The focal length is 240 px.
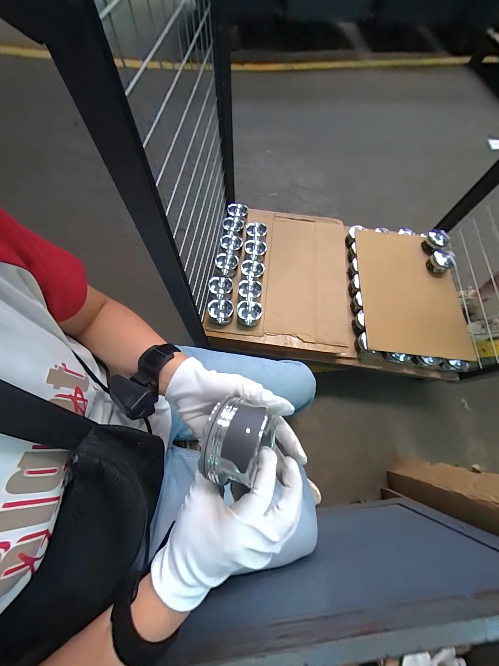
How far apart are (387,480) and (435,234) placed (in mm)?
1011

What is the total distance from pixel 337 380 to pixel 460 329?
20.99 inches

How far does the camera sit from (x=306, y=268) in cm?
96.7

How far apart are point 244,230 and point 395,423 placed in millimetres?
986

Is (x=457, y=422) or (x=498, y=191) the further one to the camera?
(x=457, y=422)

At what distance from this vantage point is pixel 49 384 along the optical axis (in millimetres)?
200

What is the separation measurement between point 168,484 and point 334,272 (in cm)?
86.4

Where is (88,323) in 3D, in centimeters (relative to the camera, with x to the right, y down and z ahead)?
(-22.1, -1.3, 32.8)

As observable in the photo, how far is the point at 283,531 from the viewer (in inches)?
8.62

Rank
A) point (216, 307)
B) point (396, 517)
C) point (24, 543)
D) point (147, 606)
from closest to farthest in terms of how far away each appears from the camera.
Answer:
1. point (24, 543)
2. point (147, 606)
3. point (396, 517)
4. point (216, 307)

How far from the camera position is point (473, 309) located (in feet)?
3.759

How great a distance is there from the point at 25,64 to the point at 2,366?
0.294m

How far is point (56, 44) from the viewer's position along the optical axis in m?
0.191

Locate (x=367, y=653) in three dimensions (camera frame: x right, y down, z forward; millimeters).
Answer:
(123, 336, 250)

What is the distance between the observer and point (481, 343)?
1.125m

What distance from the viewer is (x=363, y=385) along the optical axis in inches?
38.17

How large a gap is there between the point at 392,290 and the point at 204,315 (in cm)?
83.2

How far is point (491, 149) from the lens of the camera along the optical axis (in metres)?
1.782

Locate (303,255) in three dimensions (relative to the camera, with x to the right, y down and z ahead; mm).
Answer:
(221, -317, 975)

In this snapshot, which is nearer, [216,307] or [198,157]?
[198,157]

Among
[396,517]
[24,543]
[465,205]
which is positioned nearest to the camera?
[24,543]

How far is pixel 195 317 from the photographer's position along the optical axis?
0.670m

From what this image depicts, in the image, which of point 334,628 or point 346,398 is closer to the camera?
point 334,628
